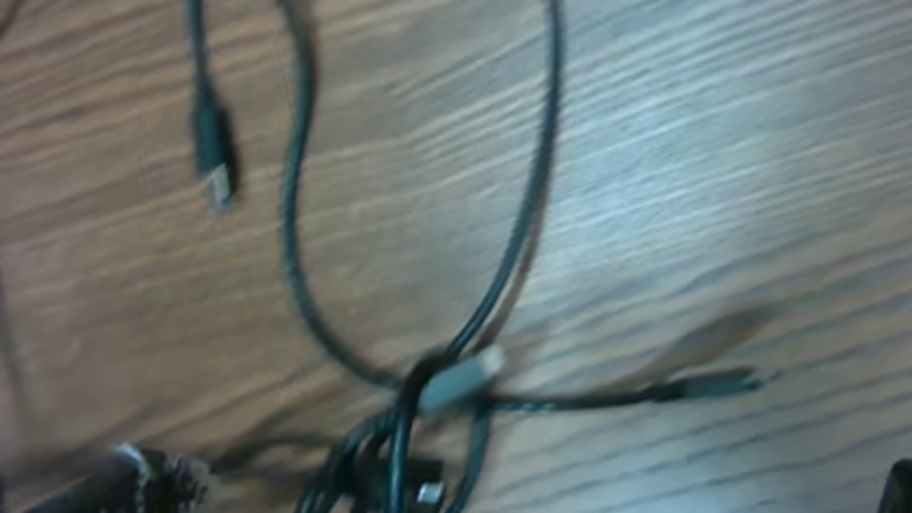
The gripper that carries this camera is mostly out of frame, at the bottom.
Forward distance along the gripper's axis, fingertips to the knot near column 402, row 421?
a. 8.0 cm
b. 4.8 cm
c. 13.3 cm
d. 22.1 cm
c
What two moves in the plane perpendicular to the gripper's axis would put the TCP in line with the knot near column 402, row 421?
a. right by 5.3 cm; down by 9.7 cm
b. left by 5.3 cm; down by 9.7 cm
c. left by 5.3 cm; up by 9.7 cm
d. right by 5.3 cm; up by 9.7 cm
b
